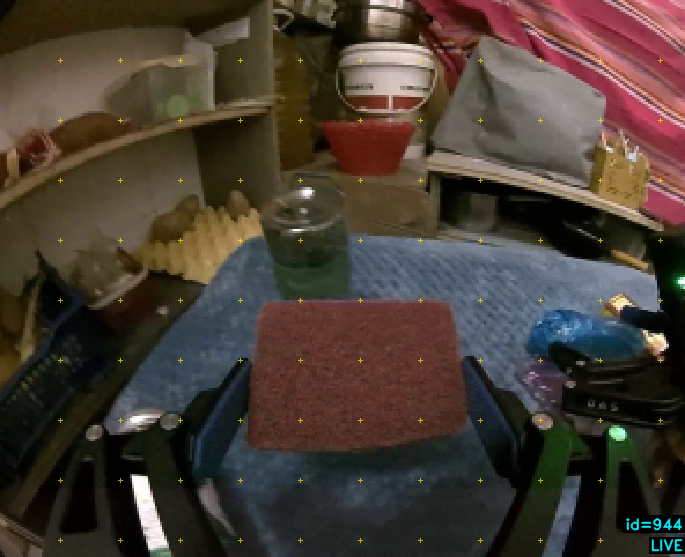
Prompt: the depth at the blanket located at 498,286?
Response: 11.6in.

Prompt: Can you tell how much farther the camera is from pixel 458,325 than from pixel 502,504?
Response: 5.4in.

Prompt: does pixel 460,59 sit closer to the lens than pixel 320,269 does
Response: No.

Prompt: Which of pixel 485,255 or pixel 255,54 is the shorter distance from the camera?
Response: Pixel 485,255.

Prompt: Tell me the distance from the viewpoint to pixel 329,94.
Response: 32.9in.

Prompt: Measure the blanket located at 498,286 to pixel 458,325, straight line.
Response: 3.2in.

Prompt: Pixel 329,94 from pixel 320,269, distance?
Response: 34.7in.

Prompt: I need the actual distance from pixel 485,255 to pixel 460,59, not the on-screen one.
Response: 35.6in.

